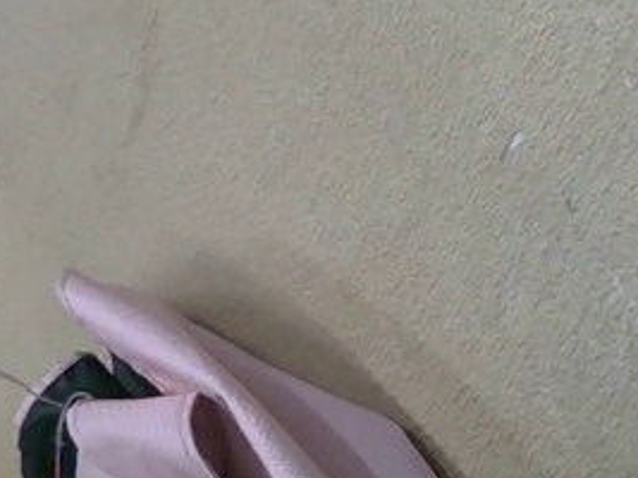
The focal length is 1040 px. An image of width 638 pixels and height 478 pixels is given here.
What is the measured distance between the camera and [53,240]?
22.2 centimetres

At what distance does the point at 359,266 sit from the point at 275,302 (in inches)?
0.80

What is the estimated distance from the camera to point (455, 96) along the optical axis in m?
0.12

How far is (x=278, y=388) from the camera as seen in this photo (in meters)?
0.14

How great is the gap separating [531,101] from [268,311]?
0.189 feet

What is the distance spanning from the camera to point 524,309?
4.59 inches

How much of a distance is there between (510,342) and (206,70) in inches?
3.00

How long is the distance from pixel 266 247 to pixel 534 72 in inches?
2.20

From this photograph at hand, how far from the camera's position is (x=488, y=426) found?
4.75 inches

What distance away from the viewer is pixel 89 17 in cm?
20.6

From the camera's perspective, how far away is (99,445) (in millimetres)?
153

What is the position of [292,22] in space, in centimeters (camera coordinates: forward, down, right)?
(15.1, -3.1, -0.4)

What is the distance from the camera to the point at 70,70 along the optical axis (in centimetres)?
21.3

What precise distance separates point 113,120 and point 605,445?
4.78 inches

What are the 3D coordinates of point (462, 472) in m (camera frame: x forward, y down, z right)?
(0.124, 0.028, 0.017)

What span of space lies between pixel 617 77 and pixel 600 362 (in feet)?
0.10

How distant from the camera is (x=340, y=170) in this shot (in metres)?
0.14

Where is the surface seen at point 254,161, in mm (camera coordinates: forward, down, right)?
(159, -12, -10)
